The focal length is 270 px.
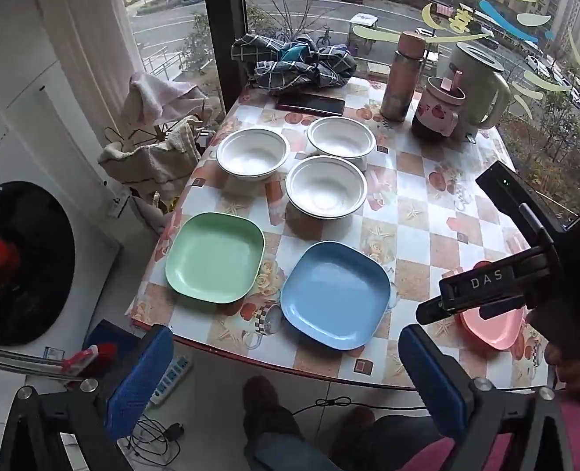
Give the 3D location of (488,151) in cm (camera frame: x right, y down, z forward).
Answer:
(52.0, -22.9, 54.2)

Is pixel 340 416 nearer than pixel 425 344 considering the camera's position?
No

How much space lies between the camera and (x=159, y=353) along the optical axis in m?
0.09

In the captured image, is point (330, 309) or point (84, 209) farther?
point (84, 209)

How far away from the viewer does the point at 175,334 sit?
33.0cm

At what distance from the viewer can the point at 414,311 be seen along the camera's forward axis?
347mm

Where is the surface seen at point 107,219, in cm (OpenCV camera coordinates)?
(-83.6, -8.5, 103.7)

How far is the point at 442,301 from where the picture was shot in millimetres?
202

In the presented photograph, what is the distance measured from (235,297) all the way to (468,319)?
34.9cm

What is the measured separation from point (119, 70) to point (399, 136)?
76.3 cm

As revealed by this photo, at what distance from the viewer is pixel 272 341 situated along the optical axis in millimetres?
329

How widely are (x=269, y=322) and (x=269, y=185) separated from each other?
23.1cm

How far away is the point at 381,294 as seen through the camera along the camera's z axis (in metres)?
0.35

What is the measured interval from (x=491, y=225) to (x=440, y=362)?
494 mm

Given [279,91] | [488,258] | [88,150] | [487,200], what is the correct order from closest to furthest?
[488,258] → [487,200] → [279,91] → [88,150]

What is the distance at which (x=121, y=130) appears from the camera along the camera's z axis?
664mm

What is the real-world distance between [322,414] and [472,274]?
0.76m

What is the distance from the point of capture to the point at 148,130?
2.183 ft

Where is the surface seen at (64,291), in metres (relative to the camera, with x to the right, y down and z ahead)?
(-0.739, 0.171, 0.640)

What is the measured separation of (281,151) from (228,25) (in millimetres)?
435

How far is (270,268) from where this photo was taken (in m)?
0.38

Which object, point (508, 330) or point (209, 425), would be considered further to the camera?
point (209, 425)

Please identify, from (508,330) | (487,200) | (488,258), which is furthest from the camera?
(487,200)
